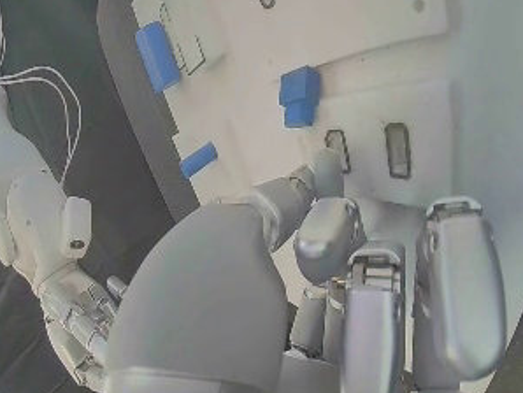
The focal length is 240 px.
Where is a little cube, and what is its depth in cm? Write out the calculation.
Position in the image: (299, 92)
Edge pixels: (279, 97), (320, 97)
Size in the image = 320 - 279 = 41 px
Actual size ~ 2.3 cm
Depth = focal length * actual size / size in the image = 240 * 2.3 / 41 = 13.5 cm
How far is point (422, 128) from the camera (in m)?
0.092
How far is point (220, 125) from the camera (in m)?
0.220
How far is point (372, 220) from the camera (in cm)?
14.4
